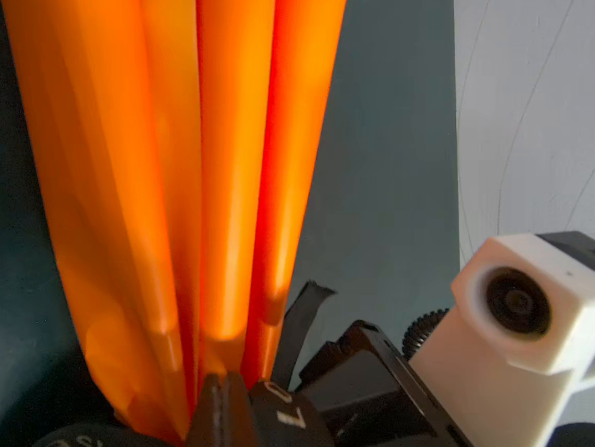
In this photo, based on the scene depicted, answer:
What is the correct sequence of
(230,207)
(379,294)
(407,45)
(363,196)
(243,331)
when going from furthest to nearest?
(407,45)
(379,294)
(363,196)
(243,331)
(230,207)

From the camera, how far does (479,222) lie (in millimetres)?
653

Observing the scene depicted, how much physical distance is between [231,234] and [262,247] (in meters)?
0.03

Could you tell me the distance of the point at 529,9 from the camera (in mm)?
581

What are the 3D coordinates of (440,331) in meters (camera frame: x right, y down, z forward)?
(0.055, 0.040, 0.161)

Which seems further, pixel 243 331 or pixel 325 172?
pixel 325 172

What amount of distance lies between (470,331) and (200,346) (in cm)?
9.8

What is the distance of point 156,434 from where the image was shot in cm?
12.4

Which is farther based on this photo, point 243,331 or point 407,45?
point 407,45

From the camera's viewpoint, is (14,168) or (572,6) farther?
(572,6)

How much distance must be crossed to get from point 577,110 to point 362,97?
39.6cm

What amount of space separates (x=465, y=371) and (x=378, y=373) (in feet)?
0.10

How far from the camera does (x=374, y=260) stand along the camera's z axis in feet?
1.22

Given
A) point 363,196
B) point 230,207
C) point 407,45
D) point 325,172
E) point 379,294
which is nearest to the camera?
point 230,207

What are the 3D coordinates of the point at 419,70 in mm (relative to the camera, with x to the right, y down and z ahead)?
(143, -175, 460)

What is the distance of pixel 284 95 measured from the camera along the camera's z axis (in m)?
0.11

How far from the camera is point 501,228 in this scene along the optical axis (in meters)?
0.64

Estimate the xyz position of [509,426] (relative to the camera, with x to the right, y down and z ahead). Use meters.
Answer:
(0.066, 0.061, 0.138)

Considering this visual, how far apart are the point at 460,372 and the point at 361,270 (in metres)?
0.20

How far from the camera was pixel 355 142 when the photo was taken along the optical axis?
33.0 cm

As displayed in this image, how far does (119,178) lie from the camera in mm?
86

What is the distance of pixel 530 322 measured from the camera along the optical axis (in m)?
0.12

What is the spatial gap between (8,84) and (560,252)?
0.19 m
